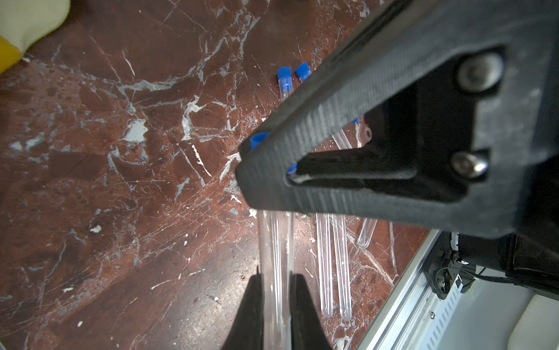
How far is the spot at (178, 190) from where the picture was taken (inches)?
7.0 in.
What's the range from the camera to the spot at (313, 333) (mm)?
61 mm.
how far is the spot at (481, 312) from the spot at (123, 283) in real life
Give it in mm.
606 mm.
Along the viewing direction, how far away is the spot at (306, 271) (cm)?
22.9 cm.
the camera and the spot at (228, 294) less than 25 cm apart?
Yes.
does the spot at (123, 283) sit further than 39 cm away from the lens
No.
